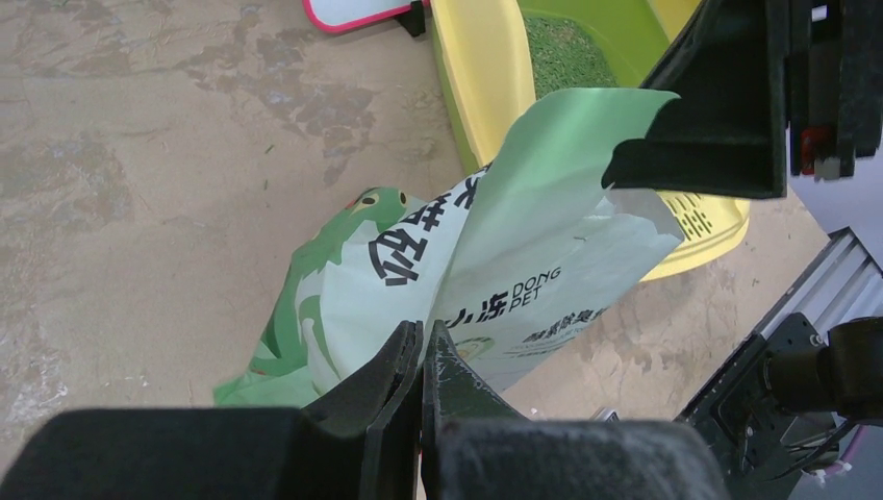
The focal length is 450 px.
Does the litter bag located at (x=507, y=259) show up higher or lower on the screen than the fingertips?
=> Higher.
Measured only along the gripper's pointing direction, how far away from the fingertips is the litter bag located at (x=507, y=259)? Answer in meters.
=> 0.036 metres.
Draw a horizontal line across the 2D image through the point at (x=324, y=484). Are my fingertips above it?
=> Yes.
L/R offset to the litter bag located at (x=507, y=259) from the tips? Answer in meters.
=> Right by 0.031 metres.
